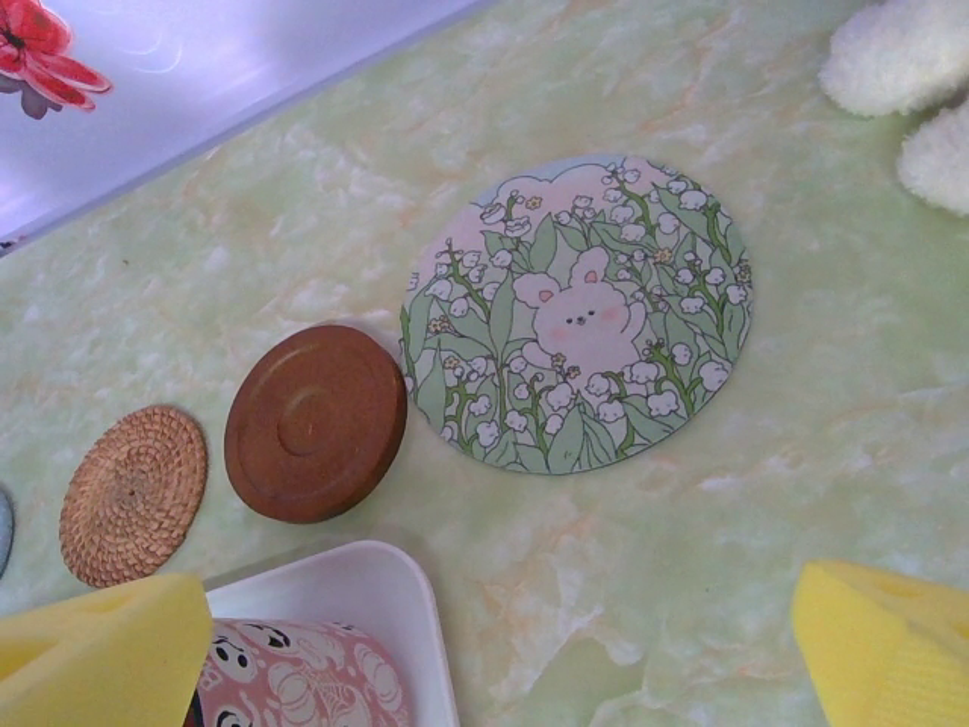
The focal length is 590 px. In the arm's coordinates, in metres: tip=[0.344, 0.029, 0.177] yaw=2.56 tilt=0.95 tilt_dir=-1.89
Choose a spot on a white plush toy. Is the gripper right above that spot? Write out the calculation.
White plush toy: pixel (900, 53)
Spot straight below the gripper: (648, 632)
Error right in the image ≈ 0.139 m
Error up in the image ≈ 0.212 m
Image right, in the arm's axes = (cos(yaw), sin(yaw)) = (cos(2.56), sin(2.56)) = (-0.836, 0.549)
Image up, in the arm's axes = (-sin(yaw), cos(yaw)) = (-0.549, -0.836)
Move = error right × image right + error up × image up = 0.139 × (-0.836, 0.549) + 0.212 × (-0.549, -0.836) = (-0.233, -0.101) m
Goal = tip + move = (0.344, 0.029) + (-0.233, -0.101) = (0.111, -0.072) m
Length of the move = √((-0.233)² + (-0.101)²) = 0.254 m
Lined up (within 0.02 m)? 0.254 ≥ 0.02, so no
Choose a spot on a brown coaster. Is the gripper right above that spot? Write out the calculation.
Brown coaster: pixel (318, 415)
Spot straight below the gripper: (648, 632)
Error right in the image ≈ -0.159 m
Error up in the image ≈ 0.112 m
Image right, in the arm's axes = (cos(yaw), sin(yaw)) = (cos(2.56), sin(2.56)) = (-0.836, 0.549)
Image up, in the arm's axes = (-sin(yaw), cos(yaw)) = (-0.549, -0.836)
Move = error right × image right + error up × image up = -0.159 × (-0.836, 0.549) + 0.112 × (-0.549, -0.836) = (0.071, -0.181) m
Goal = tip + move = (0.344, 0.029) + (0.071, -0.181) = (0.415, -0.152) m
Length of the move = √(0.071² + (-0.181)²) = 0.194 m
Lined up (within 0.02 m)? 0.194 ≥ 0.02, so no
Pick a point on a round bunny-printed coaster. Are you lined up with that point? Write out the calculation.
Round bunny-printed coaster: pixel (577, 311)
Spot straight below the gripper: (648, 632)
Error right in the image ≈ -0.014 m
Error up in the image ≈ 0.147 m
Image right, in the arm's axes = (cos(yaw), sin(yaw)) = (cos(2.56), sin(2.56)) = (-0.836, 0.549)
Image up, in the arm's axes = (-sin(yaw), cos(yaw)) = (-0.549, -0.836)
Move = error right × image right + error up × image up = -0.014 × (-0.836, 0.549) + 0.147 × (-0.549, -0.836) = (-0.069, -0.131) m
Goal = tip + move = (0.344, 0.029) + (-0.069, -0.131) = (0.275, -0.102) m
Length of the move = √((-0.069)² + (-0.131)²) = 0.148 m
Lined up (within 0.02 m)? 0.148 ≥ 0.02, so no
